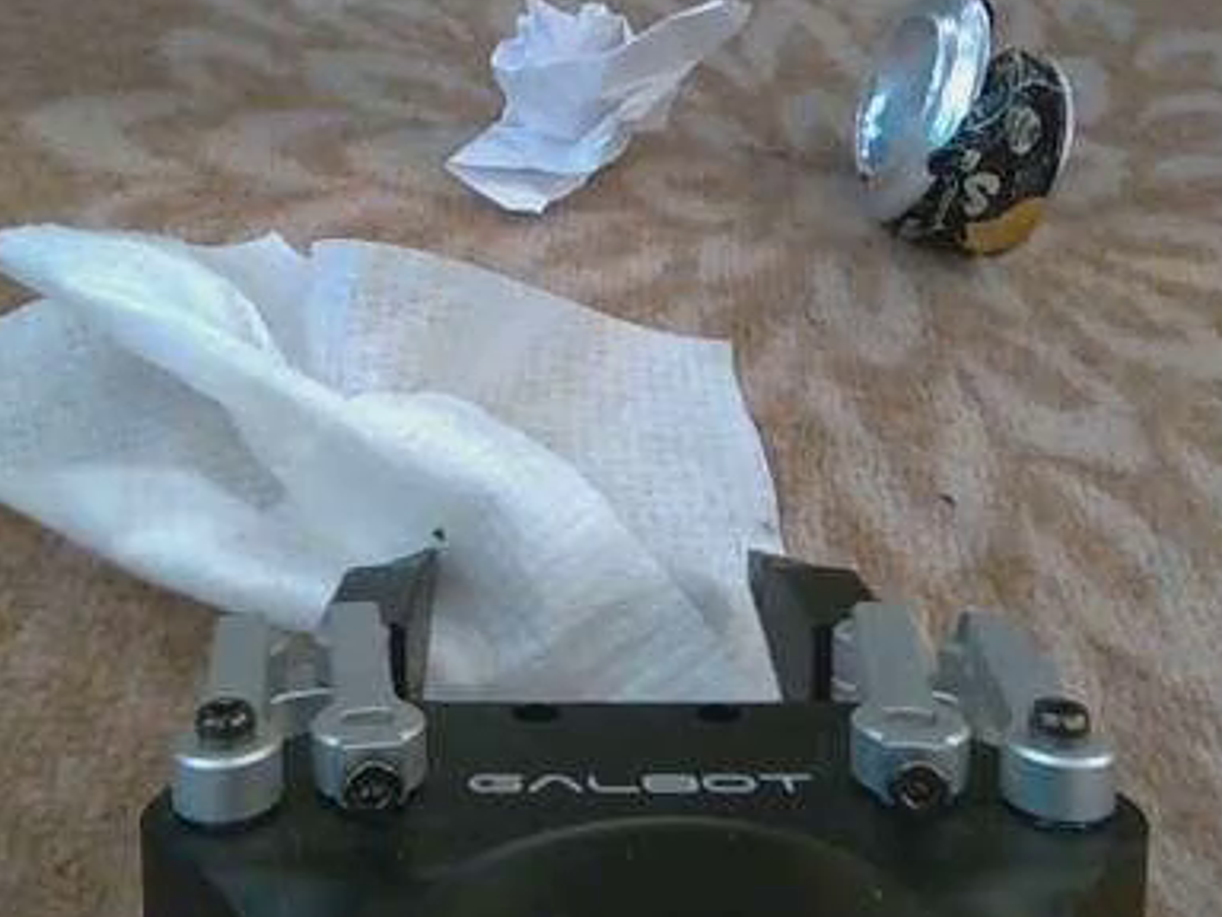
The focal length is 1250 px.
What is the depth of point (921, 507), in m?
0.27
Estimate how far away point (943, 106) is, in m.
0.32
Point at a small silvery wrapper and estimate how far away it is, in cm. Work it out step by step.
Pixel: (965, 122)
Edges: (914, 241), (999, 49)
Span in pixels = √((999 - 914)² + (241 - 49)²) = 210 px
True span ≈ 5.5 cm
Distance from the camera = focal length × true span / span in pixels = 1250 × 5.5 / 210 = 32.7 cm
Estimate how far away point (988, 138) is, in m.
0.31
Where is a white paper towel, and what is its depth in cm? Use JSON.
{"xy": [256, 418], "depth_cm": 23.5}
